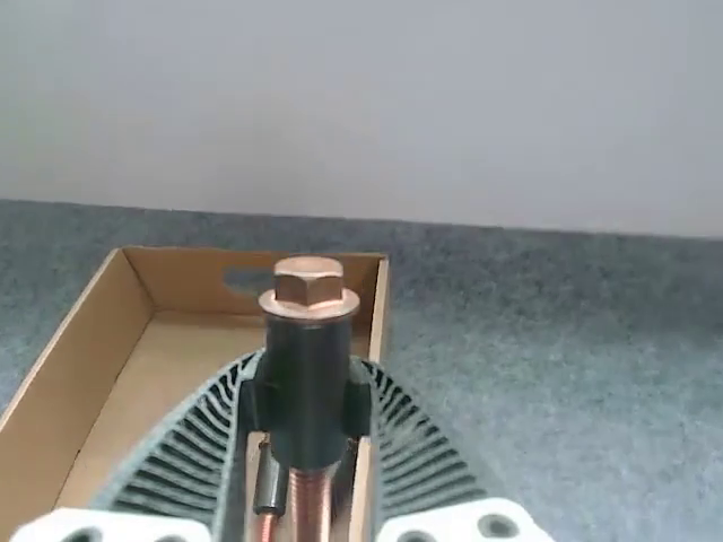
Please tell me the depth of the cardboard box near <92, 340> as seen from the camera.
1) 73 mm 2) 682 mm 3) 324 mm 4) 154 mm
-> 3
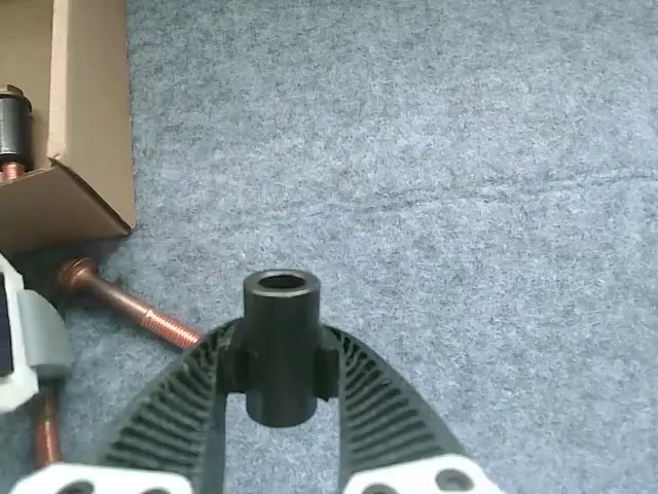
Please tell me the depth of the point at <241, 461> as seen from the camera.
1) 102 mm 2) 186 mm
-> 2
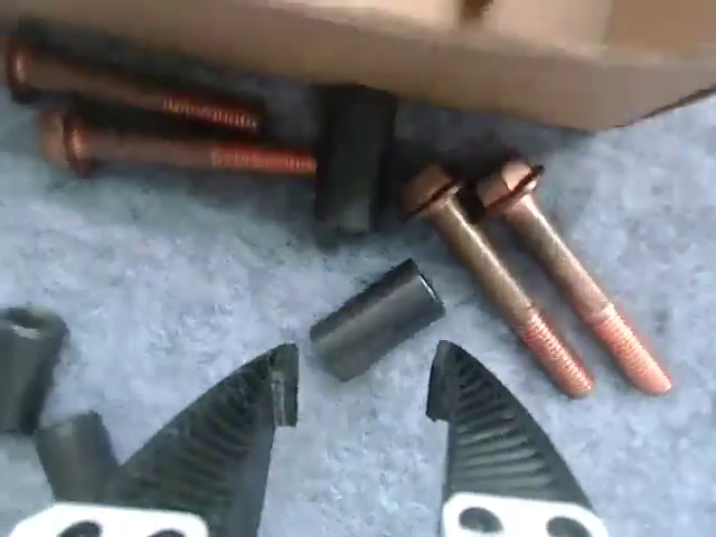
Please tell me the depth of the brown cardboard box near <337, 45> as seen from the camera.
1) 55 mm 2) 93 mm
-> 2
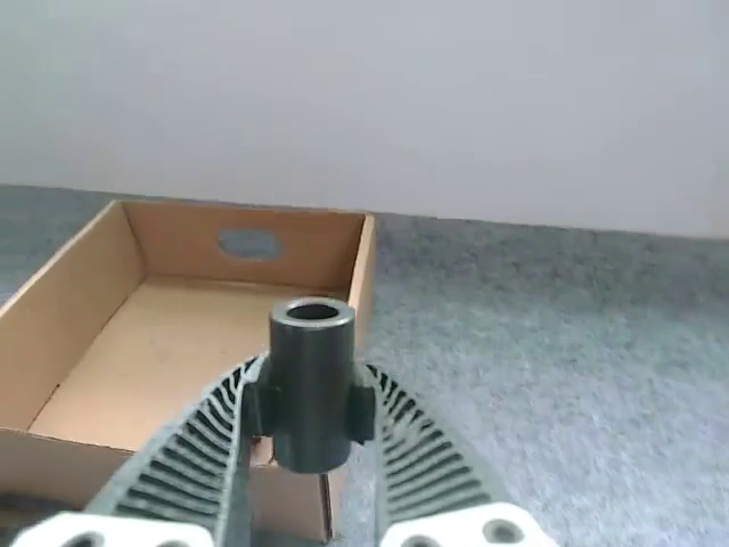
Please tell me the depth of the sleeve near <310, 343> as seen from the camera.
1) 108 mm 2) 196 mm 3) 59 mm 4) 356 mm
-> 1
